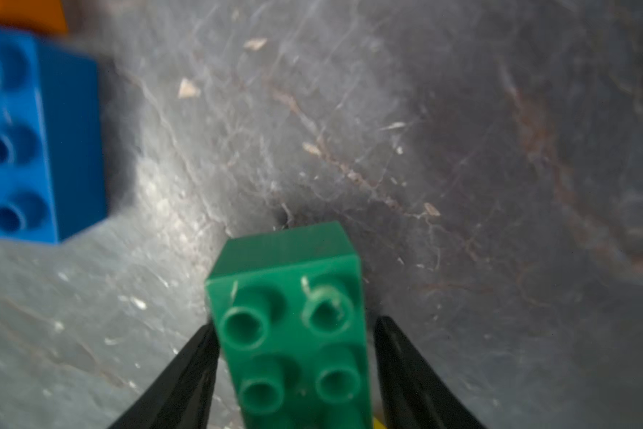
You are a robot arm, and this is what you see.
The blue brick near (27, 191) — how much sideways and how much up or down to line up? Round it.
Left: 7 centimetres and up: 6 centimetres
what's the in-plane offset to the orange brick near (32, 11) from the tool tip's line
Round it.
Left: 7 centimetres and up: 10 centimetres
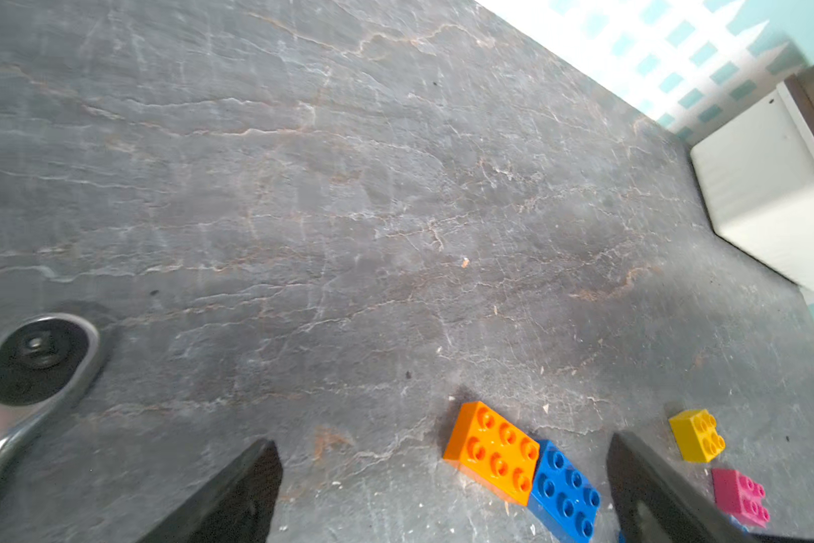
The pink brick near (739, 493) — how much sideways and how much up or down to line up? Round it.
Right: 25 centimetres and down: 19 centimetres
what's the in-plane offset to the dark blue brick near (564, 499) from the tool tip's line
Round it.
Right: 7 centimetres and down: 11 centimetres
